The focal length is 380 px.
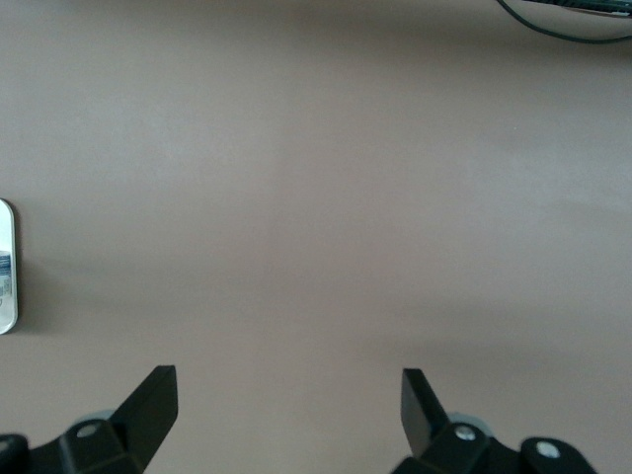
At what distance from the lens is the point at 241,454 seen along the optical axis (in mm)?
629

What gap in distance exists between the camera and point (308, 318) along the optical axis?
60.8cm

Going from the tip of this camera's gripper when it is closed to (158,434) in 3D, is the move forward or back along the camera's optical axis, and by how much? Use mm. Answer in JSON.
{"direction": "back", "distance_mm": 31}

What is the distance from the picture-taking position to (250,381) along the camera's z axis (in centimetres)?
61.8

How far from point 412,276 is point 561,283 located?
239mm

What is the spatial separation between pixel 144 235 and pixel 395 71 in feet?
1.512

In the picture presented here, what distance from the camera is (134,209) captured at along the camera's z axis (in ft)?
1.945

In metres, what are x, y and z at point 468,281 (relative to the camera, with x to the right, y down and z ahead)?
(0.237, 0.069, 0.602)

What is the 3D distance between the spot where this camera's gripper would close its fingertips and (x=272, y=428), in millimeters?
529

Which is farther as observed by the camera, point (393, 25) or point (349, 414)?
point (349, 414)

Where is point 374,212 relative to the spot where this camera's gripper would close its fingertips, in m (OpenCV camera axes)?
(0.098, -0.100, 0.429)

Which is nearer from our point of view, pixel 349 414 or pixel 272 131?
pixel 272 131

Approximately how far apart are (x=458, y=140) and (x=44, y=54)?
25.25 inches

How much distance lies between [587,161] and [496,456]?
63.3cm

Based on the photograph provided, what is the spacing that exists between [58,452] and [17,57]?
695 mm

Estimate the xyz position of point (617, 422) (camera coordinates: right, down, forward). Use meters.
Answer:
(0.490, 0.301, 0.622)

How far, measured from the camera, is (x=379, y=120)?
580 millimetres

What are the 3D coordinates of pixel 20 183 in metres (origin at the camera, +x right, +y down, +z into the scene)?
(-0.465, -0.086, 0.590)

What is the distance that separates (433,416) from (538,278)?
580 millimetres

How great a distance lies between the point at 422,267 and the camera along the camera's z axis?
1.968 ft

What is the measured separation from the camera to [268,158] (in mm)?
586

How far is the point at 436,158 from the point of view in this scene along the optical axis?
0.585 m

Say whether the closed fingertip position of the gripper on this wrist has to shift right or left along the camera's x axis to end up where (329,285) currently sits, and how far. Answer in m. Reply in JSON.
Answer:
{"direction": "right", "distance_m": 0.028}

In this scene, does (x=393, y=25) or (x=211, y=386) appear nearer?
(x=393, y=25)

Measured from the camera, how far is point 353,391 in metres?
0.618
